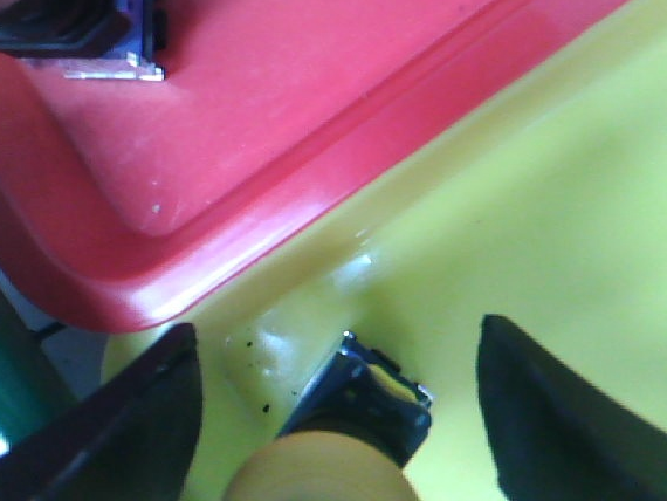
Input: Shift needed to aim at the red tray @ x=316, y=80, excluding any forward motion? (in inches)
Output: 0.3 in to the left / 1.8 in up
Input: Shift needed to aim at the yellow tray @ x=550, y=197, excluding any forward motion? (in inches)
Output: 2.4 in to the right / 0.6 in up
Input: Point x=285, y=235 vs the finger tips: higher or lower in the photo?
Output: higher
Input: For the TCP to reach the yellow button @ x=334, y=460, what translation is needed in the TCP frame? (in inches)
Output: 0.1 in to the left / 0.2 in down / 0.9 in back
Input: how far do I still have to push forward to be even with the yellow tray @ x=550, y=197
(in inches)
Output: around 2.2 in
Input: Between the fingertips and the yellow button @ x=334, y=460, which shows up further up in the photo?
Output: the fingertips
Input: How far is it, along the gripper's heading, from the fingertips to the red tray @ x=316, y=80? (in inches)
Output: around 3.0 in
